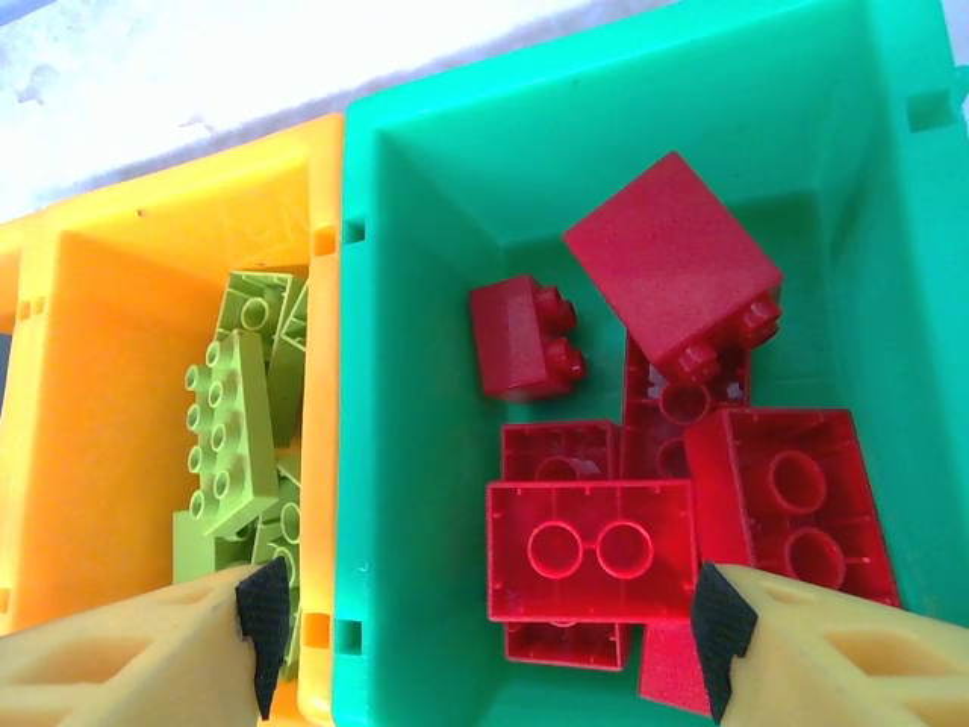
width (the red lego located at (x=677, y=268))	3.2 cm
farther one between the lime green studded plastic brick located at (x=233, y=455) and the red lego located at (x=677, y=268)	the lime green studded plastic brick
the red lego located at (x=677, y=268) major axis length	4.6 cm
